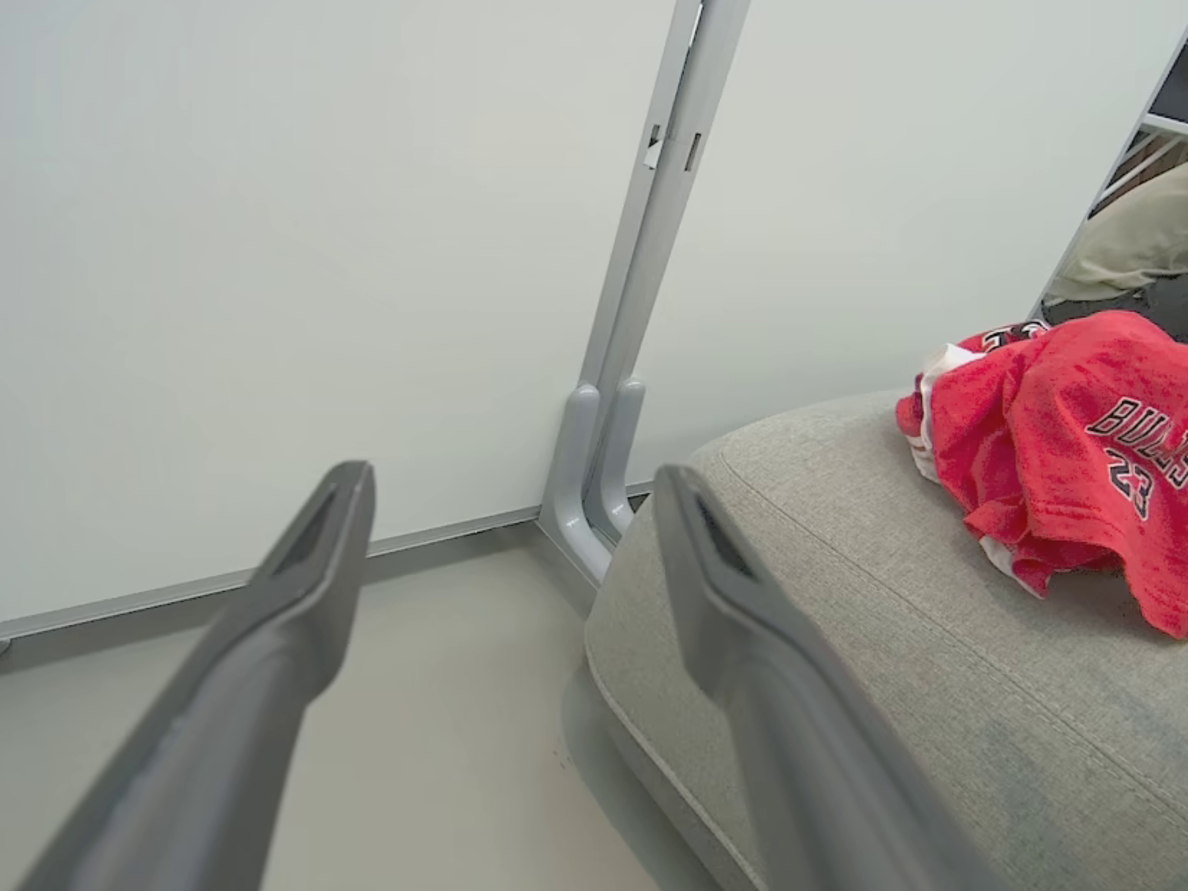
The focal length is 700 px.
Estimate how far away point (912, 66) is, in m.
0.737
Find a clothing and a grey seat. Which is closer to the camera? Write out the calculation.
Clothing: at (1121, 454), depth ~ 35.6 cm
Grey seat: at (1172, 778), depth ~ 30.2 cm
Comparison: 30.2 < 35.6
Answer: grey seat
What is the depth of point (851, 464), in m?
0.472
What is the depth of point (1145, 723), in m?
0.319
